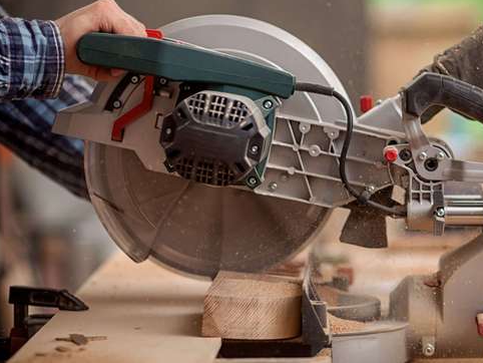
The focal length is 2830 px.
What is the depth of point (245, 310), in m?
3.086
